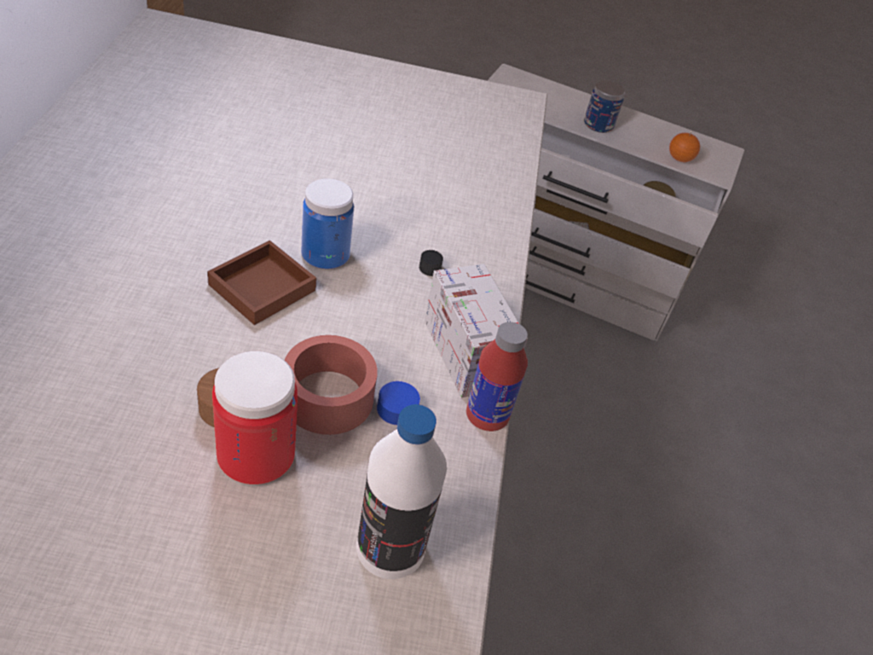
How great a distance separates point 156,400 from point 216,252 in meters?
0.241

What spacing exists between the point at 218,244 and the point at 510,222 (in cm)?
40.0

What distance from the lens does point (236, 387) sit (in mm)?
755

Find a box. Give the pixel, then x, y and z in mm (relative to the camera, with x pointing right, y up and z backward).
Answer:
(465,319), at (31, 9, -910)

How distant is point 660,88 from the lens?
11.362ft

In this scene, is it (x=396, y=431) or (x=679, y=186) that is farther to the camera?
(x=679, y=186)

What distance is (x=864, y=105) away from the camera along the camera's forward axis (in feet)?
11.901

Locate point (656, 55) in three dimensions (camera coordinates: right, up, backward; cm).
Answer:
(96.1, 119.3, -367.1)

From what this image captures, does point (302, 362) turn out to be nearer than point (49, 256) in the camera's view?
Yes

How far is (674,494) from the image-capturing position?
2034mm

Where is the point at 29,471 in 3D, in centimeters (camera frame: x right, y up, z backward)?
(-38.9, -13.7, -80.0)

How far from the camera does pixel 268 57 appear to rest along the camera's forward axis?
139.4 centimetres

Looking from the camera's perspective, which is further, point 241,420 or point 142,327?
point 142,327

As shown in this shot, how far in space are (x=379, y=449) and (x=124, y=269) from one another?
19.07 inches

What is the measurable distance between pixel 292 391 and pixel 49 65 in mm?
726

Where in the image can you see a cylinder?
(396,400)

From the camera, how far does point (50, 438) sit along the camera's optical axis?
828 mm

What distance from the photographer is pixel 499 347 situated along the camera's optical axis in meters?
0.843

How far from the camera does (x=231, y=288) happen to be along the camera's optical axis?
97.8 cm
